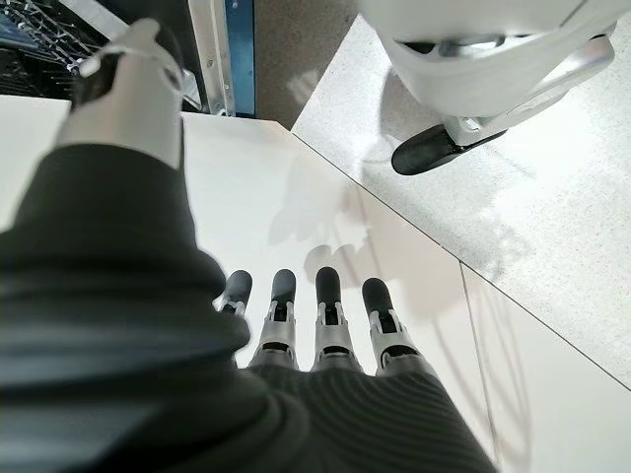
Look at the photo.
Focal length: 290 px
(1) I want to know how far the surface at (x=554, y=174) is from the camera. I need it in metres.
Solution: The depth is 0.494 m.
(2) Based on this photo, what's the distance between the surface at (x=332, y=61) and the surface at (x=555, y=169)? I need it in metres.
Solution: I get 0.465 m.
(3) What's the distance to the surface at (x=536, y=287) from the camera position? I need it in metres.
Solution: I'd say 0.542 m.
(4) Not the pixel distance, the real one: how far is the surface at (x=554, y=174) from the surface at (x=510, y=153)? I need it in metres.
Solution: 0.078 m or so.
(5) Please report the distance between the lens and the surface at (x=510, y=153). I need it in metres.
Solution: Around 0.517 m.
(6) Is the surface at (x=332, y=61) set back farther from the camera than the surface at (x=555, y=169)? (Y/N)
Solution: Y
